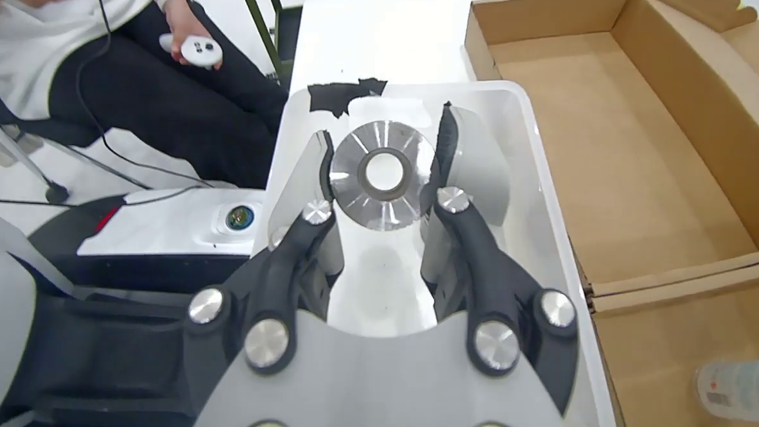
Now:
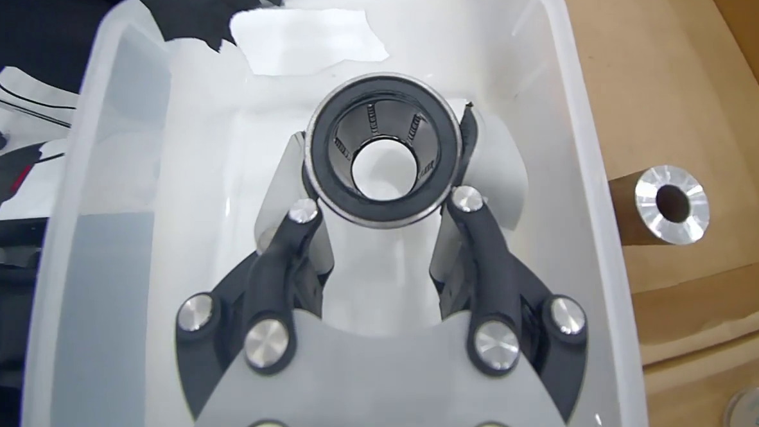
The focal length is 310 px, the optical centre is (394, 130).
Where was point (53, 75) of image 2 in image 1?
[156, 141]
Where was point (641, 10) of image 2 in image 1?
[598, 99]
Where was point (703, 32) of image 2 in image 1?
[646, 112]
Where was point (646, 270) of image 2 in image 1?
[613, 272]
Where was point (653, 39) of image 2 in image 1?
[608, 118]
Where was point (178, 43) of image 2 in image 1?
[313, 116]
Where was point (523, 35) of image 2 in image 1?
[508, 113]
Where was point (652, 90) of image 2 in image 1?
[609, 151]
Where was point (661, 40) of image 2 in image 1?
[614, 118]
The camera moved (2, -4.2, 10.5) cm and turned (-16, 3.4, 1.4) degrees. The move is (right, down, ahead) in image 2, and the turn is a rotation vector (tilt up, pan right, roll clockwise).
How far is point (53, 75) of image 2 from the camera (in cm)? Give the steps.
In image 1: (156, 141)
Lens distortion: too large to triangulate
Depth ≈ 43.2 cm
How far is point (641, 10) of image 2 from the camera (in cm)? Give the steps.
In image 1: (598, 99)
Lens distortion: too large to triangulate
Depth ≈ 22.9 cm
